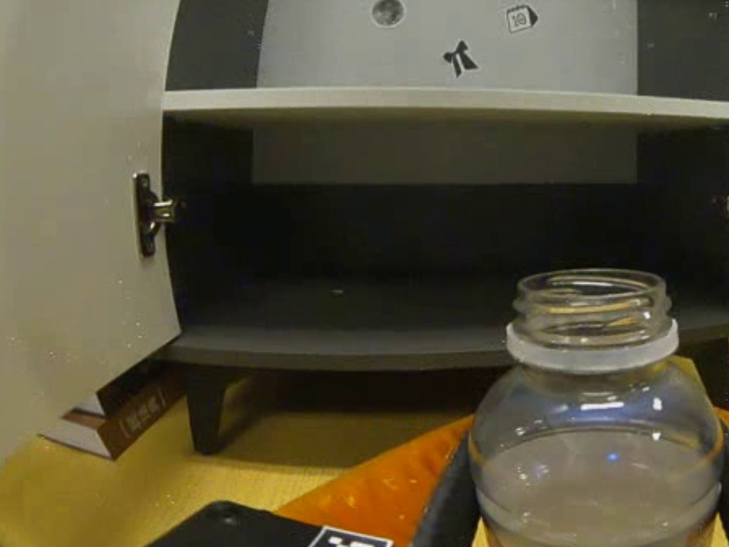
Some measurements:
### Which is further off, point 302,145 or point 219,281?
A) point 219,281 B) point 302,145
B)

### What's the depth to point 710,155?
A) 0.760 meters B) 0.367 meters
B)

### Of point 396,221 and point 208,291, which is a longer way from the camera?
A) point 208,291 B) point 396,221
B)

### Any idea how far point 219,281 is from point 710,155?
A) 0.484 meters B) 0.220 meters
A)

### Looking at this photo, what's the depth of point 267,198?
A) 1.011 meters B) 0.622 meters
B)

